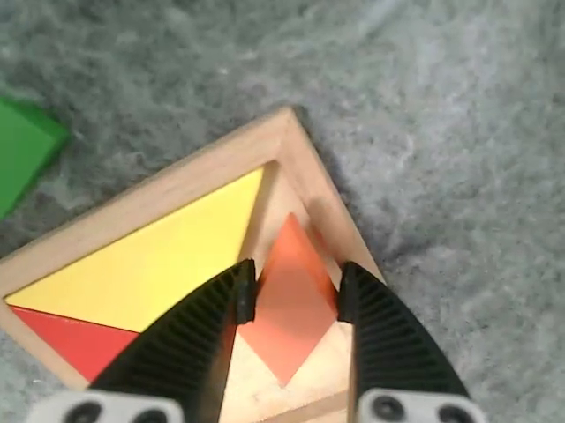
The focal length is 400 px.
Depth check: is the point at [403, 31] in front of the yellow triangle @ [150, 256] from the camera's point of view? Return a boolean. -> True
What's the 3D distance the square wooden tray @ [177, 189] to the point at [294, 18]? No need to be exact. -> 55 mm
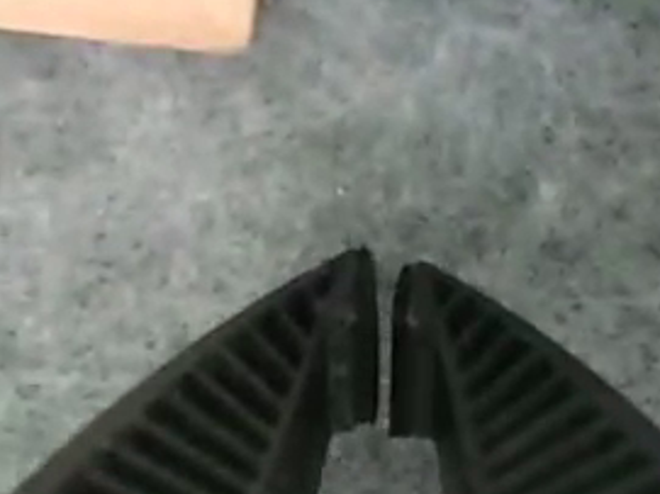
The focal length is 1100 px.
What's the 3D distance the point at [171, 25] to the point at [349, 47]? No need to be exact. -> 21 mm
